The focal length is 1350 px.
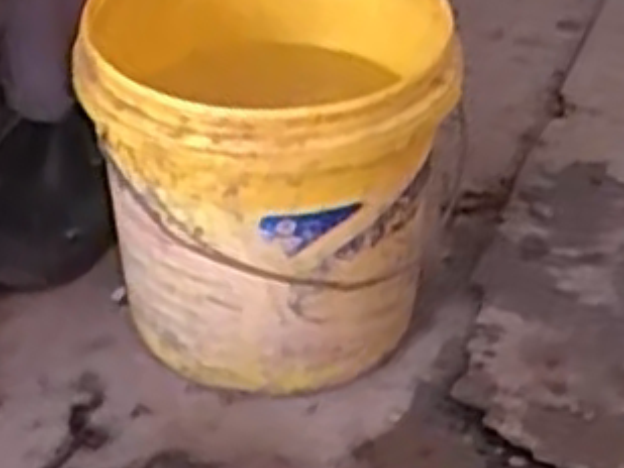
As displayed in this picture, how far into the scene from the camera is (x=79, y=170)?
1187mm

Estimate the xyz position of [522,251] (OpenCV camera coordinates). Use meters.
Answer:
(0.183, 0.015, 1.171)

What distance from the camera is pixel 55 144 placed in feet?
3.927

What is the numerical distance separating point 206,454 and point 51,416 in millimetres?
126

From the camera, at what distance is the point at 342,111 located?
2.869 ft

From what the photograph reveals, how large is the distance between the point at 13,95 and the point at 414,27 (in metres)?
0.409

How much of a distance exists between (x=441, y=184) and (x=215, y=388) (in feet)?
1.270

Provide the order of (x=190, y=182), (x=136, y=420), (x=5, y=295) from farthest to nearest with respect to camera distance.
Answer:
1. (x=5, y=295)
2. (x=136, y=420)
3. (x=190, y=182)

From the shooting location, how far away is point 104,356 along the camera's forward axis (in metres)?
1.103

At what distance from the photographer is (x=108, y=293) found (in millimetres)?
1157

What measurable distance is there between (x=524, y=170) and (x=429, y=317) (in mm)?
234

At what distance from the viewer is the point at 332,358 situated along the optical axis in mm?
1036

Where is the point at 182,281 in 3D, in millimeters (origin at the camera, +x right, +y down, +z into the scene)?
(-96, 36, 1016)

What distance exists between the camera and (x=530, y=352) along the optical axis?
105.3 cm

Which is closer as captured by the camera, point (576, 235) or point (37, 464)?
point (37, 464)

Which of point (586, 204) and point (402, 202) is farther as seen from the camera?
point (586, 204)

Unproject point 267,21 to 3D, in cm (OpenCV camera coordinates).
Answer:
(-3.7, -18.0, 115.8)

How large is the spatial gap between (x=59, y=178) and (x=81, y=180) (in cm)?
2.4

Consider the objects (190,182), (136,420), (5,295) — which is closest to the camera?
(190,182)

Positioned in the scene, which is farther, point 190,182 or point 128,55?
point 128,55

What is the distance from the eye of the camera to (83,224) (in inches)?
46.47

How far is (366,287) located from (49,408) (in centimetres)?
26.5

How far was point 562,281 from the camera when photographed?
3.749ft
